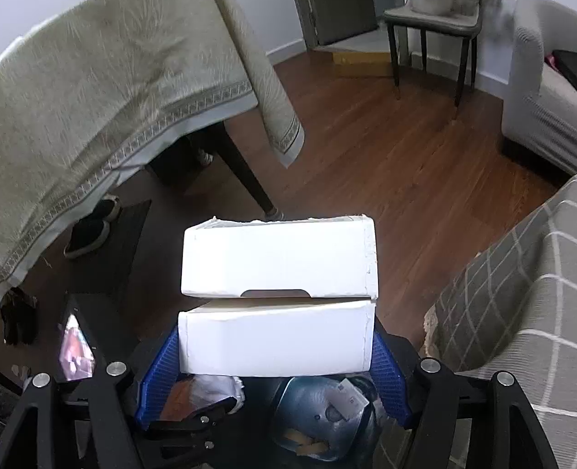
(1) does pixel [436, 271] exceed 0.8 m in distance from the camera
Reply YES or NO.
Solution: NO
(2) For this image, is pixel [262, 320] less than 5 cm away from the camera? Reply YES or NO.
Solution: NO
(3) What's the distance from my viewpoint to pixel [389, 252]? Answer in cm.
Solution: 71.1 cm
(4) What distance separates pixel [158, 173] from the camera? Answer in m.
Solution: 1.037 m
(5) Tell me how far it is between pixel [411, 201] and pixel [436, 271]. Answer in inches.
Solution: 9.7 in
